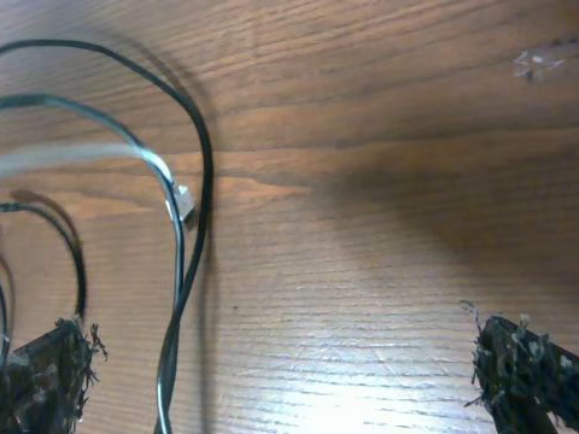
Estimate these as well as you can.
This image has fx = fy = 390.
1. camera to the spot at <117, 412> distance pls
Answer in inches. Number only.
8.9
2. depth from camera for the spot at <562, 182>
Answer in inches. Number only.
6.4
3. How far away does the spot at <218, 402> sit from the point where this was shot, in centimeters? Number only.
20.3
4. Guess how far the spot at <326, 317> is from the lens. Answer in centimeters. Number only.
18.9
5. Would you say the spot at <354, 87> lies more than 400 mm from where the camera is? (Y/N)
N
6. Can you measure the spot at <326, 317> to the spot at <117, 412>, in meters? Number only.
0.141
